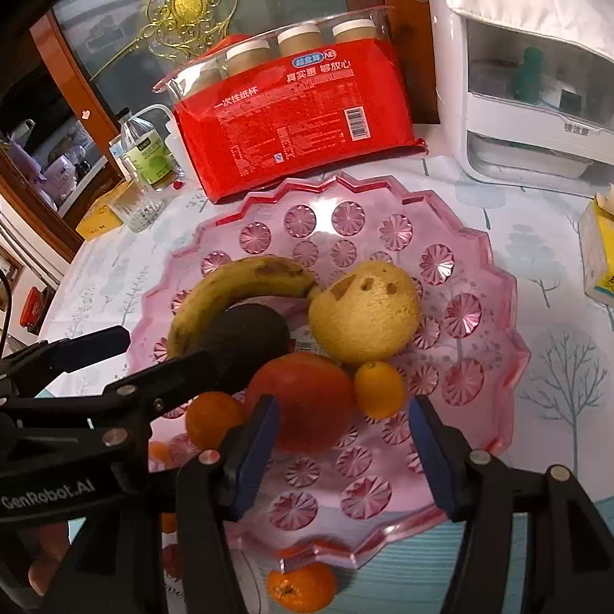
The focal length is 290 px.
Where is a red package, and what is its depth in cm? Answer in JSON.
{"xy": [330, 103], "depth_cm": 25.7}
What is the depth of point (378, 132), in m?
0.29
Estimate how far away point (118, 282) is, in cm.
33.9
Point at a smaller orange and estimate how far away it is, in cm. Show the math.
Pixel: (378, 384)
Edges: (372, 361), (386, 417)
Apparent size = sqrt((386 - 372)^2 + (417 - 361)^2) = 58 px
Physical size ≈ 3.4 cm
Distance = focal length * physical size / apparent size = 290 * 3.4 / 58 = 17.0 cm
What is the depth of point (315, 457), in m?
0.17
